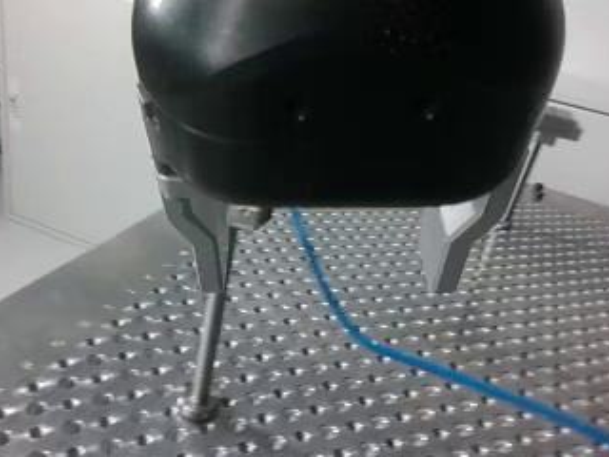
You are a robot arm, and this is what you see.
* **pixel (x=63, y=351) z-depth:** 29 centimeters.
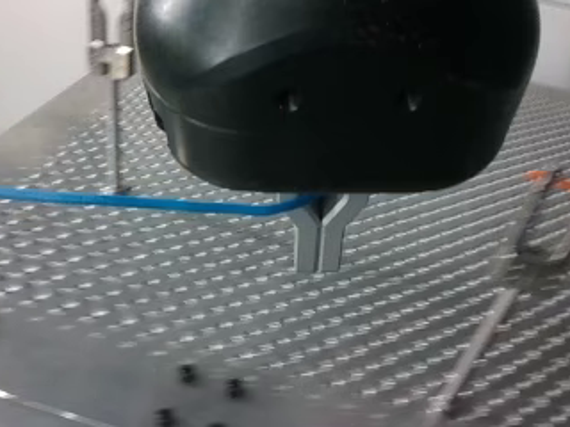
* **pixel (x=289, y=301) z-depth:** 39 centimeters.
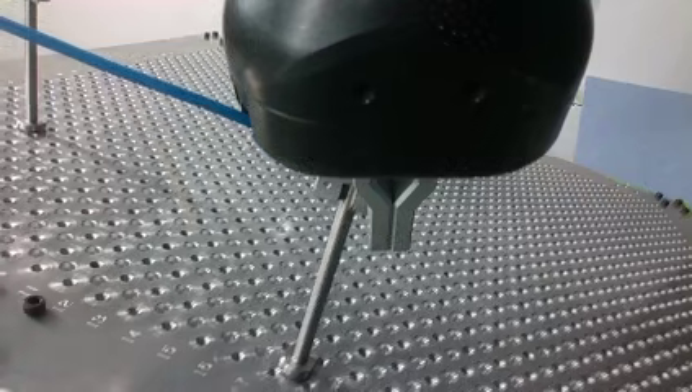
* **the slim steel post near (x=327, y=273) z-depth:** 23 centimeters.
